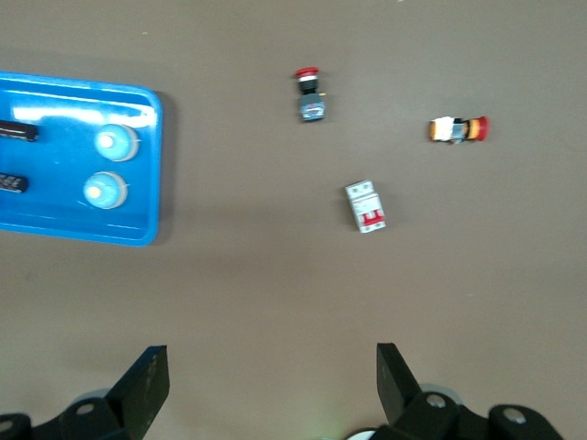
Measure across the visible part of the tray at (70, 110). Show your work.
Actual span ≈ 26.4 cm
Opposite edges: (69, 238), (86, 81)
Apparent span = √((86 − 69)² + (238 − 81)²) = 158 px
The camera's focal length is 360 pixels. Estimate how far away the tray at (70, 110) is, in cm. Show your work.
Distance from the camera = focal length × actual span ÷ apparent span = 360 × 26.4 ÷ 158 = 60.2 cm
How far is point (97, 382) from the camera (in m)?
0.70
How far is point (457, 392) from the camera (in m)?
0.65
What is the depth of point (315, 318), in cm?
64.2
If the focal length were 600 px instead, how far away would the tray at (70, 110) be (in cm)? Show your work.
Distance from the camera = focal length × actual span ÷ apparent span = 600 × 26.4 ÷ 158 = 100.3 cm
